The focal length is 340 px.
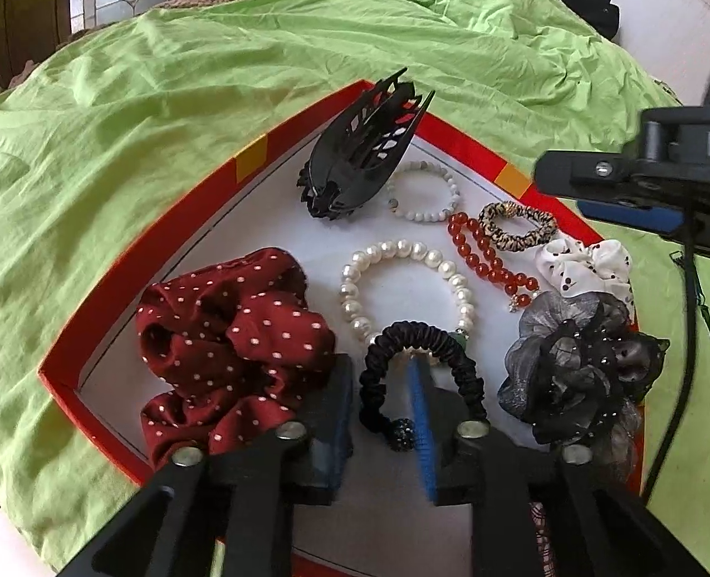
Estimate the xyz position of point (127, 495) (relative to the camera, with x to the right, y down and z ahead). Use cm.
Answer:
(-8.3, 7.4, 8.5)

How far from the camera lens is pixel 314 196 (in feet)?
0.495

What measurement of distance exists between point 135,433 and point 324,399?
0.252ft

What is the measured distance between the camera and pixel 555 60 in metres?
0.378

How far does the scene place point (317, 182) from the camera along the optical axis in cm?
14.9

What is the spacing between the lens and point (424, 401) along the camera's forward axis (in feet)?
0.300

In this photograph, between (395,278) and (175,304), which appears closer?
(175,304)

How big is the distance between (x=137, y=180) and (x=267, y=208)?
0.075 meters

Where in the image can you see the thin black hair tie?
[418,336]

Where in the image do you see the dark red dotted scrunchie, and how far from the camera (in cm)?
[229,343], 10.4 cm

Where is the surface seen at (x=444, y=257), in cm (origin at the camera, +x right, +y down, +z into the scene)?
(4.9, -1.7, 18.4)

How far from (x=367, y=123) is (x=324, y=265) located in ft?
0.285

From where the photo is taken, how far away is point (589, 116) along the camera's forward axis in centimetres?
39.0

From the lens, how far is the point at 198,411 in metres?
0.092

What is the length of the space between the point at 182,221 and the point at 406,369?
0.374ft

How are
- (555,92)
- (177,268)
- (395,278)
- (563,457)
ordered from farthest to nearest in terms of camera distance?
(555,92)
(395,278)
(177,268)
(563,457)

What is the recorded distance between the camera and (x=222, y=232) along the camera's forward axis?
0.497ft

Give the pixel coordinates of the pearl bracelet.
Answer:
(407, 287)

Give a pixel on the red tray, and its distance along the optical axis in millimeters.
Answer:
[107,332], 108 millimeters

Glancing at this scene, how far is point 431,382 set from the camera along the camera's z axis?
0.330 feet

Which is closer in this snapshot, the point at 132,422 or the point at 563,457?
the point at 563,457
